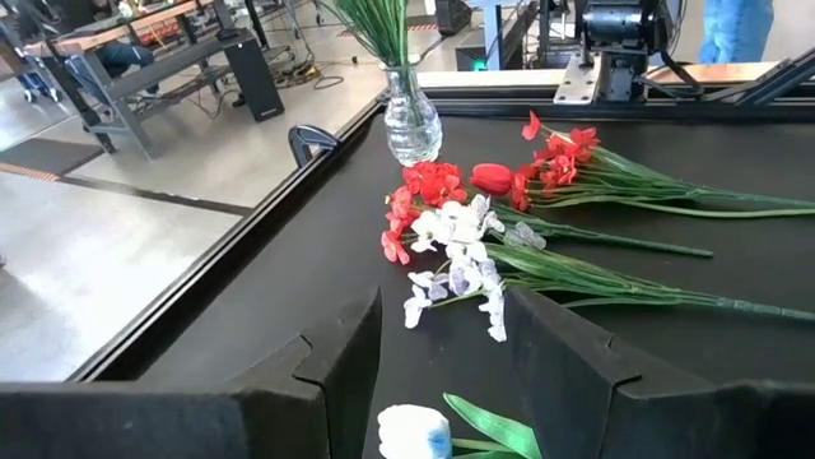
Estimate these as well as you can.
> How does the arm need to move the fingertips, in the gripper frame, to reach the red bloom at (530, 129)? Round it.
right 0.12 m, up 0.01 m, forward 0.37 m
> Are you pointing at the white bloom at (414, 427) closely enough that the miss is under 0.05 m? (yes/no)
no
> Let me know if the red flower at (490, 179) or the green stem at (782, 212) is nearer to the fingertips.
the red flower
> Is the gripper going to be short of the white bloom at (414, 427) even after moving 0.04 m in the direction it points? (yes/no)
yes
